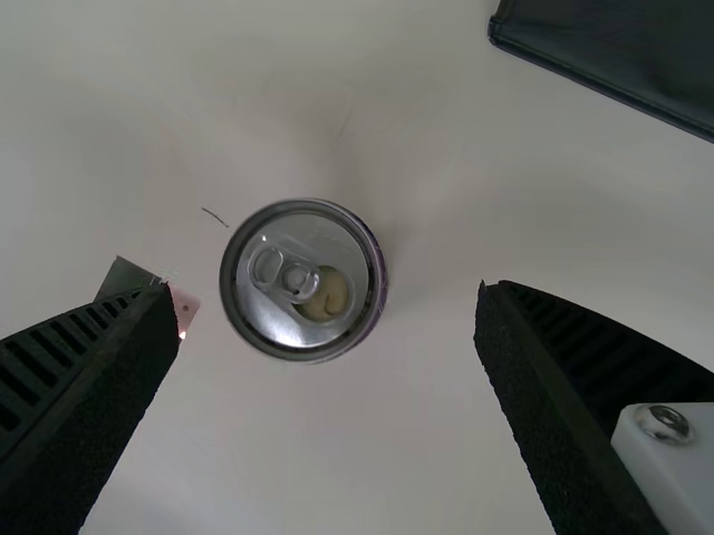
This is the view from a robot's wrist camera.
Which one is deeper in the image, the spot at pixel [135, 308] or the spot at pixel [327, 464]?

spot at pixel [327, 464]

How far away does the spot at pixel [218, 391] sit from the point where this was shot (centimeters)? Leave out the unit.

29.4

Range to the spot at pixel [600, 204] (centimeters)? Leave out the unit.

28.3

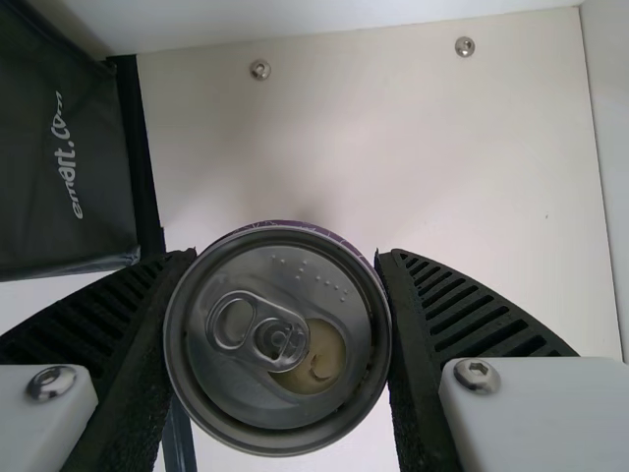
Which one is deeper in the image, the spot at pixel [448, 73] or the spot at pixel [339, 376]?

spot at pixel [448, 73]

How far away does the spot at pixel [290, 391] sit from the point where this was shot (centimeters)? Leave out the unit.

9.2

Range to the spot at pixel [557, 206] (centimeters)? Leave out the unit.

26.1

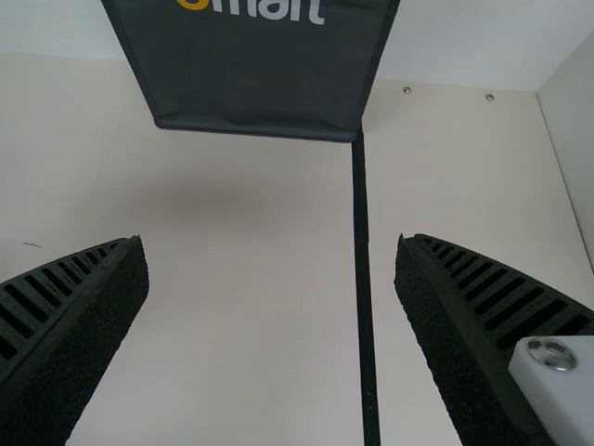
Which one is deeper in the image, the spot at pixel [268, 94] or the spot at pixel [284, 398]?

spot at pixel [268, 94]

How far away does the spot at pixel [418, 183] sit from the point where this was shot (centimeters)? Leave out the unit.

51.7

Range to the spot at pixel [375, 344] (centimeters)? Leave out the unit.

41.8

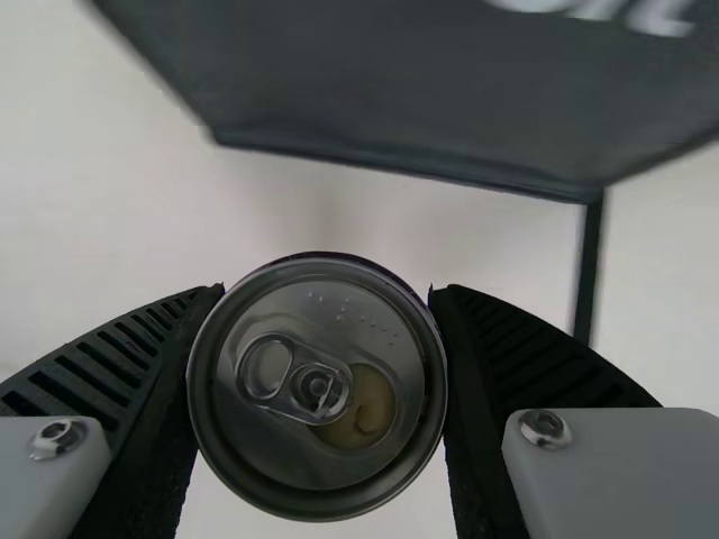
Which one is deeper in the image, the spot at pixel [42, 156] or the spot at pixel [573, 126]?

spot at pixel [42, 156]

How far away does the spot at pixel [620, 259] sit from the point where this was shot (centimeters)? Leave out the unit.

32.6

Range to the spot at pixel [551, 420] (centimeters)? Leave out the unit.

6.6

